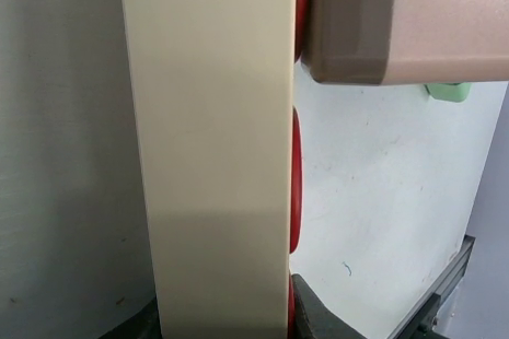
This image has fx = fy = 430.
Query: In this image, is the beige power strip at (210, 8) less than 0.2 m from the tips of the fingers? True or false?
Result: True.
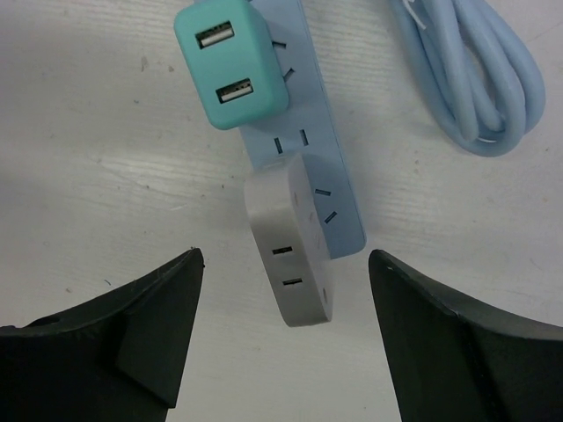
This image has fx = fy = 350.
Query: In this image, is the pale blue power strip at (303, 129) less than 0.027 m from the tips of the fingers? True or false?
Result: False.
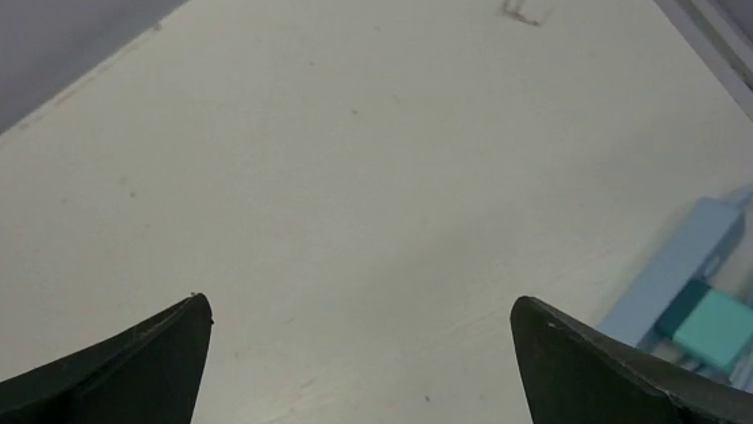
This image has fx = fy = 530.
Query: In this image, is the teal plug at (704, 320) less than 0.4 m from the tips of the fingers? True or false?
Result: True.
